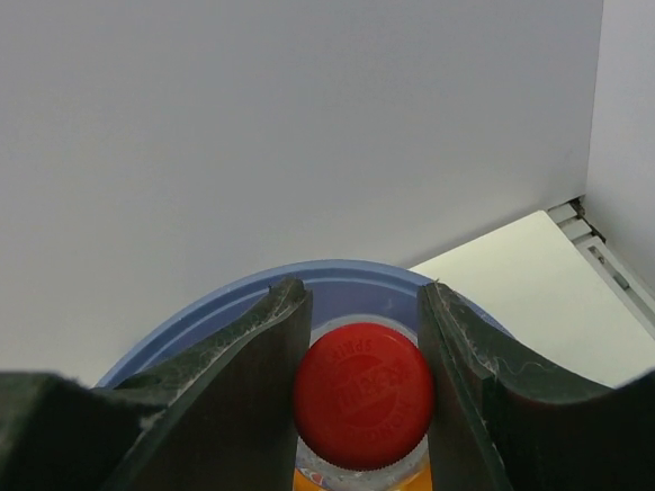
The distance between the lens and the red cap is 9.9 cm.
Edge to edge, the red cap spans 2.8 cm.
